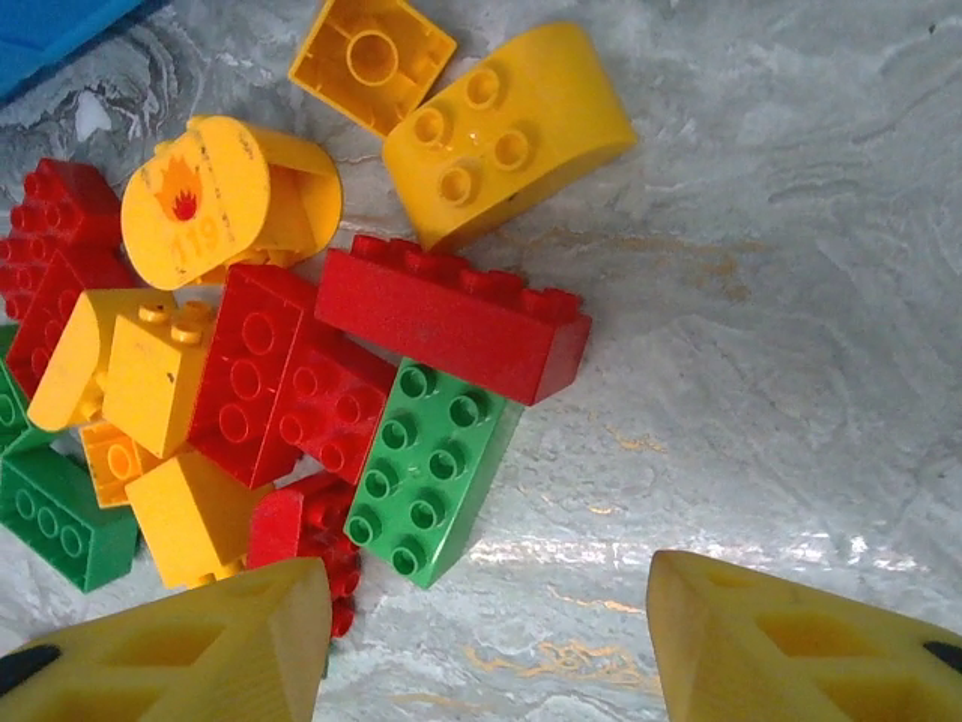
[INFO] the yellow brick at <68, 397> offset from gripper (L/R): 15 cm to the left.
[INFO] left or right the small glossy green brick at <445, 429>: Left.
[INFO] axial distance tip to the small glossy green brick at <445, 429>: 6 cm.
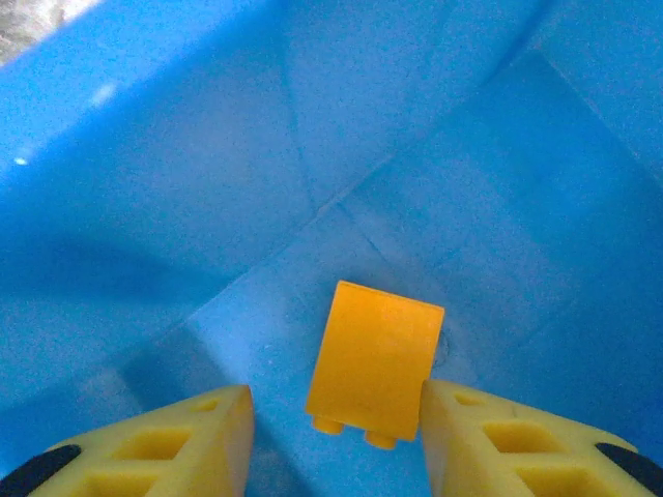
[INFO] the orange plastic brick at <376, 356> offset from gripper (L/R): 1 cm to the right.
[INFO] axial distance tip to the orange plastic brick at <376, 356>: 2 cm.
